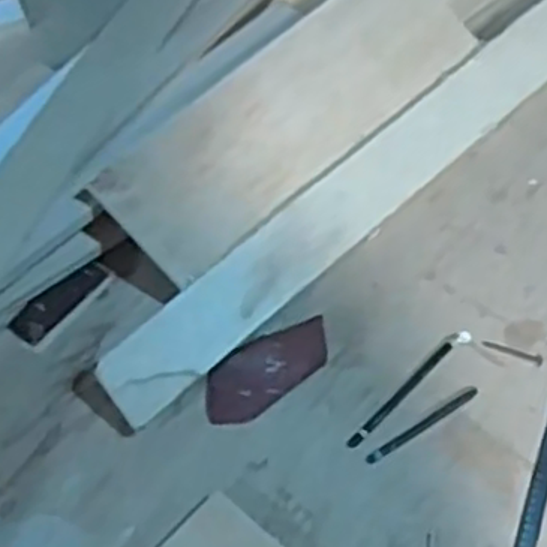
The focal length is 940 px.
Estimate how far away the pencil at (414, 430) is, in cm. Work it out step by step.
Opposite edges: (367, 463), (476, 388)
True span parallel to the image plane ≈ 10.2 cm
Span in pixels = √((476 - 367)² + (463 - 388)²) = 132 px
Depth = focal length × true span / span in pixels = 940 × 10.2 / 132 = 72.6 cm
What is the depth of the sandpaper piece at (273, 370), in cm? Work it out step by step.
Opposite edges: (206, 414), (323, 325)
True span parallel to the image plane ≈ 11.4 cm
Span in pixels = √((323 - 206)² + (414 - 325)²) = 147 px
Depth = focal length × true span / span in pixels = 940 × 11.4 / 147 = 72.9 cm
